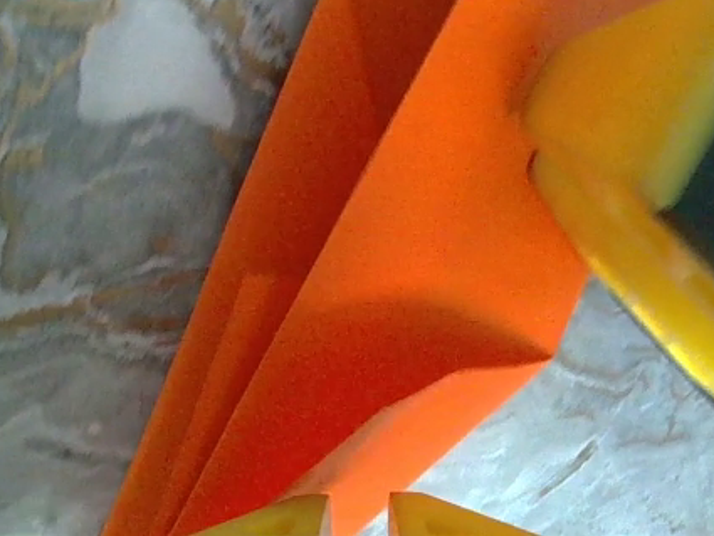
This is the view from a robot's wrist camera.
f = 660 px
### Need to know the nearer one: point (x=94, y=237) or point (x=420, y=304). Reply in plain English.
The nearer to the camera, of point (x=94, y=237) and point (x=420, y=304), is point (x=94, y=237).

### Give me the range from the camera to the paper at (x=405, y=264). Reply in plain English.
The camera sees the paper at (x=405, y=264) at a depth of 10.6 cm.

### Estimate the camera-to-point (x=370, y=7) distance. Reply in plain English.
The depth of point (x=370, y=7) is 9.9 cm.

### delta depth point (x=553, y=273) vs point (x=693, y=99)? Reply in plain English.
Depth-wise, point (x=553, y=273) exceeds point (x=693, y=99) by 4.8 cm.

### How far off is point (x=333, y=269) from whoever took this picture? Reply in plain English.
The z-distance from the camera to point (x=333, y=269) is 9.7 cm.

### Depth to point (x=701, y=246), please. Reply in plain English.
The depth of point (x=701, y=246) is 7.6 cm.

